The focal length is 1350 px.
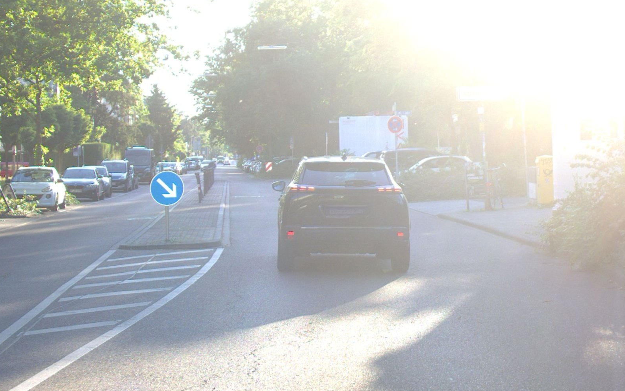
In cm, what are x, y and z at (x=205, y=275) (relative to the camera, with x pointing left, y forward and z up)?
(136, 1725, -101)

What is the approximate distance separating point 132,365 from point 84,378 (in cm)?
66

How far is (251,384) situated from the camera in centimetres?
927

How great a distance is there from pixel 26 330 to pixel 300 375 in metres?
3.58

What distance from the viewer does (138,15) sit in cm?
3907

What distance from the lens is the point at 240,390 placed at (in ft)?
29.7

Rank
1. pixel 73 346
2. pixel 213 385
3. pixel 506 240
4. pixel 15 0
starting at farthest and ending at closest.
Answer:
pixel 15 0, pixel 506 240, pixel 73 346, pixel 213 385

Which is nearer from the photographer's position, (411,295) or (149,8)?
(411,295)

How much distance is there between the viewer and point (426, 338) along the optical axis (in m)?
11.6

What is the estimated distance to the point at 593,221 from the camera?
1863 cm

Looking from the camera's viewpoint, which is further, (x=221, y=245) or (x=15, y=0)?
(x=15, y=0)

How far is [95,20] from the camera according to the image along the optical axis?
39.2 meters

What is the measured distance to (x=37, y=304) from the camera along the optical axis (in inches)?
561

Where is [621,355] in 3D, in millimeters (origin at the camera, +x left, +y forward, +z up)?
(-2422, 10562, -1247)

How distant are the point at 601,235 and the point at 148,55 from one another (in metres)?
24.7

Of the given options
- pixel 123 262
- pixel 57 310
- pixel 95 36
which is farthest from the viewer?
pixel 95 36

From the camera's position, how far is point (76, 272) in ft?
59.4

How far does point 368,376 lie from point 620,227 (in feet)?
29.0

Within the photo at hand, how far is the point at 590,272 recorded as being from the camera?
18309 millimetres

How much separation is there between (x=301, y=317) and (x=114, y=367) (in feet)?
11.1

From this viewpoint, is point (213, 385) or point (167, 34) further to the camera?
point (167, 34)

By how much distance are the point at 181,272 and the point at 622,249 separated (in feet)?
19.4

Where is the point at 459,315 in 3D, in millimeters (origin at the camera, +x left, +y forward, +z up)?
(-1427, 13124, -1159)
